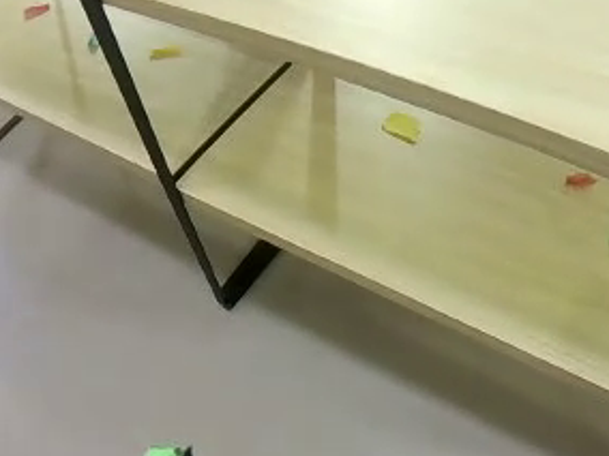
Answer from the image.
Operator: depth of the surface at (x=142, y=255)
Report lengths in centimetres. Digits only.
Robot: 74.3
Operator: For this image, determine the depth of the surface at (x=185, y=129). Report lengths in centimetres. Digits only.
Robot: 60.8
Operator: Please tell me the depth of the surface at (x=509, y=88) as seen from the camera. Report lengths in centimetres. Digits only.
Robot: 32.1
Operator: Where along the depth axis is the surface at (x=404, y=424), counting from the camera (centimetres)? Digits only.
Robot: 59.1
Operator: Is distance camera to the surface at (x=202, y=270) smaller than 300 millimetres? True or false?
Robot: false
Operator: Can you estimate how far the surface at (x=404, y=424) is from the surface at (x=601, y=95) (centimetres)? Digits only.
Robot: 35.4
